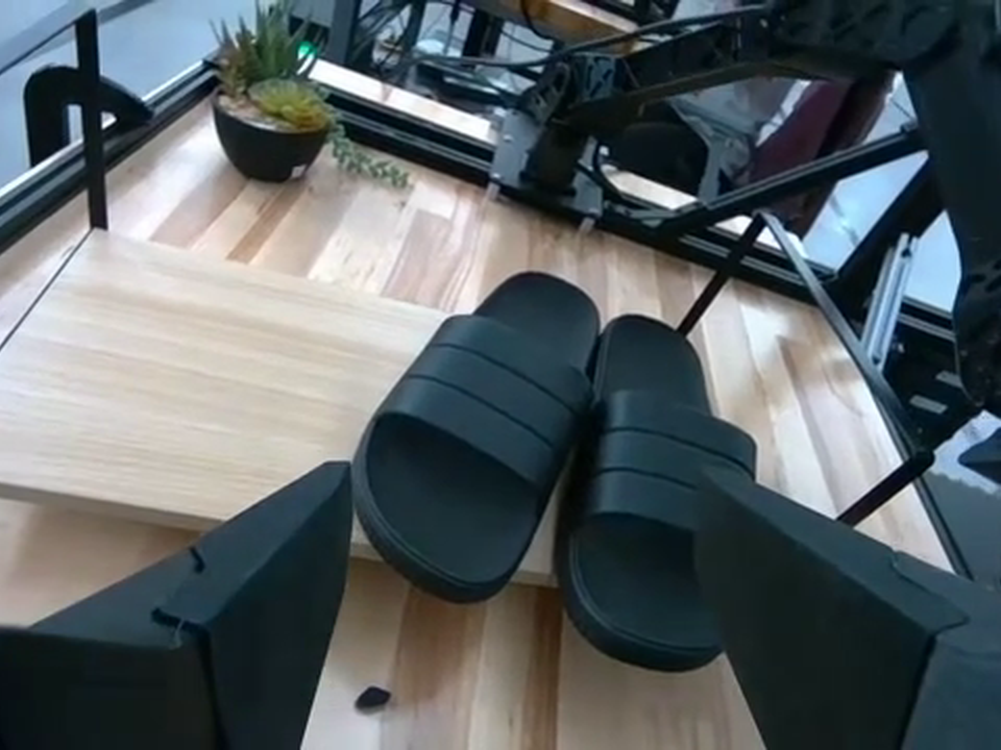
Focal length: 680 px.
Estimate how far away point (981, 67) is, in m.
0.37
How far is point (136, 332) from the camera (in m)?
0.38
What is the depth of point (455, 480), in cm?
31.7
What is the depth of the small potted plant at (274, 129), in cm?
60.6
